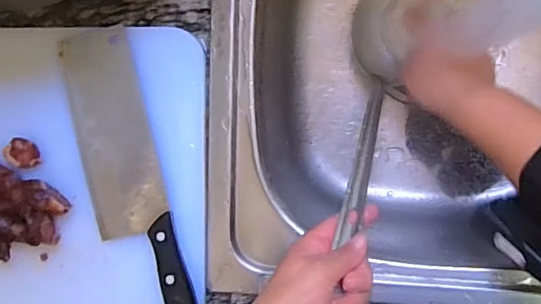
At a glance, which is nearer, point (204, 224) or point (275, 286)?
point (275, 286)

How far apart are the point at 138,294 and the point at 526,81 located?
43.6cm

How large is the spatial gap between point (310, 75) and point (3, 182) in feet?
1.004

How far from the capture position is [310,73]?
552mm

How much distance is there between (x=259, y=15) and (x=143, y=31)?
10.0cm

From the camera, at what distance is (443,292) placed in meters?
0.423

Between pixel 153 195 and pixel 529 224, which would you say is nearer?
pixel 529 224

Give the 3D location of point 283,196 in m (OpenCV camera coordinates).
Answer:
(0.012, 0.038, 0.453)

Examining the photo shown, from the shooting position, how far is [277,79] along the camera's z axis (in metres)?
0.503

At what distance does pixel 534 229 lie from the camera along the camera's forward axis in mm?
349

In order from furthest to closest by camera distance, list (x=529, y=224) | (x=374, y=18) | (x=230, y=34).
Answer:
(x=374, y=18) > (x=230, y=34) > (x=529, y=224)

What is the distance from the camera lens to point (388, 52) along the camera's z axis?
1.725ft

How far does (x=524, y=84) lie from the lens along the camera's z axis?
1.708 feet

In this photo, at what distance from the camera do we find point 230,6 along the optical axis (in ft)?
1.374

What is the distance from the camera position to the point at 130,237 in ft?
1.473

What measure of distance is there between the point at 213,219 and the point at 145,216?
2.20 inches

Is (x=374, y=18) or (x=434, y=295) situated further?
(x=374, y=18)

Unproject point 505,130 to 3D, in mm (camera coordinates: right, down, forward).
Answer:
(168, -16, 354)

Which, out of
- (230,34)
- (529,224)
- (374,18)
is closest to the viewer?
(529,224)

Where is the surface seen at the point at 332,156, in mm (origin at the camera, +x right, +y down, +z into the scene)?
(69, 4, 559)

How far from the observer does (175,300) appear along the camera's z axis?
0.438 metres

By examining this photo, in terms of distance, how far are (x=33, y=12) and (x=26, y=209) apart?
0.555 ft

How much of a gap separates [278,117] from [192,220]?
0.444 feet
